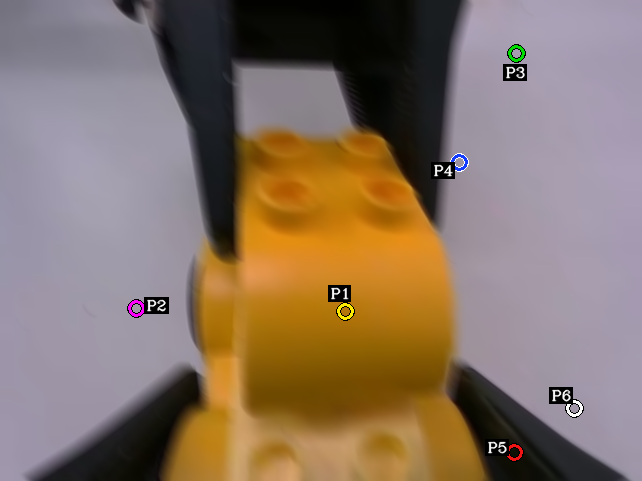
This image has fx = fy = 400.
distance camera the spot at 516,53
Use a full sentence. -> Relative to the camera, the spot at 516,53 sits at a depth of 28.2 cm.
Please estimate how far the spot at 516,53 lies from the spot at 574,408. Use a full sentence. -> The direct distance between the spot at 516,53 and the spot at 574,408 works out to 26.4 cm.
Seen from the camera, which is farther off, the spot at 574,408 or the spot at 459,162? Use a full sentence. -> Between the spot at 459,162 and the spot at 574,408, the one that lies farther from the camera is the spot at 459,162.
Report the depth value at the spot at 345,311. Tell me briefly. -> The depth of the spot at 345,311 is 5.4 cm.
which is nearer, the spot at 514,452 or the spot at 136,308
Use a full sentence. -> Comparing the spot at 514,452 with the spot at 136,308, the nearer to the camera is the spot at 514,452.
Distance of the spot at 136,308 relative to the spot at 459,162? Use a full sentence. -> Measured point to point, the spot at 459,162 and the spot at 136,308 are 15.1 cm apart.
